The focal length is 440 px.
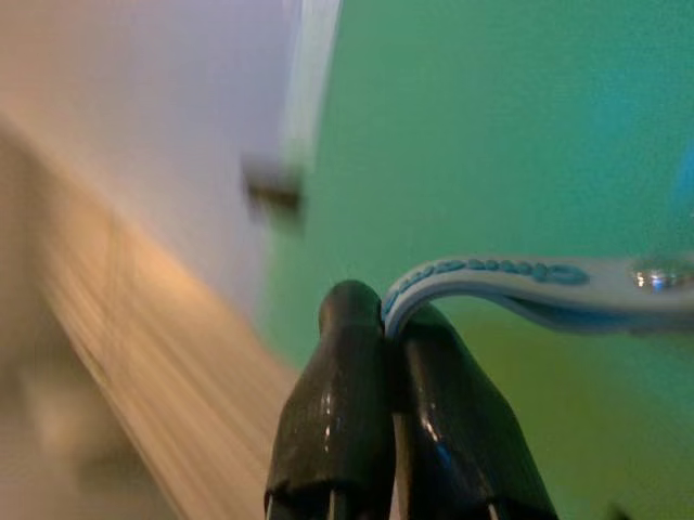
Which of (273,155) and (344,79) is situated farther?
(273,155)

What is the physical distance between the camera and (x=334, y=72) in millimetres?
165

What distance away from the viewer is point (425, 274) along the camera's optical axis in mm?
71

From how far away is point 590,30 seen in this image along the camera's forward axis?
0.346 feet

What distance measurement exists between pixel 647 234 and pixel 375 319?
69 mm

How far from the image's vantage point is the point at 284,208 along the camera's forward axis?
196 mm

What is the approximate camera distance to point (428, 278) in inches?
2.76

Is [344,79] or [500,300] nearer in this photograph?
[500,300]

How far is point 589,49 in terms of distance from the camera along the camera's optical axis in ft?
0.348

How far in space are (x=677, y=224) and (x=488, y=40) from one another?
69 mm

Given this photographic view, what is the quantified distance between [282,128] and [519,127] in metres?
0.104

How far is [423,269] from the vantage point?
0.073 meters

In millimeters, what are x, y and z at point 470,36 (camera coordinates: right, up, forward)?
(34, 67, 127)

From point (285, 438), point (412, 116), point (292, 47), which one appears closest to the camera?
point (285, 438)

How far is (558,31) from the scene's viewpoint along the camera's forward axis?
0.110 meters

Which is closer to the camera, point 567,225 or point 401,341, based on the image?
point 401,341

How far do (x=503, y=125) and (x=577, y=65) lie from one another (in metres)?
0.023

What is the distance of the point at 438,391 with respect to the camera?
0.206ft

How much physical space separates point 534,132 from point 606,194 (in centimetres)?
2.5

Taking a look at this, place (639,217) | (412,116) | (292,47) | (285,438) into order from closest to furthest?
(285,438)
(639,217)
(412,116)
(292,47)

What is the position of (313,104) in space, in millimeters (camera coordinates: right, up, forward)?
(-15, 64, 174)

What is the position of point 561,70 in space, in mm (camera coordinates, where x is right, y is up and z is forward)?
(53, 50, 111)
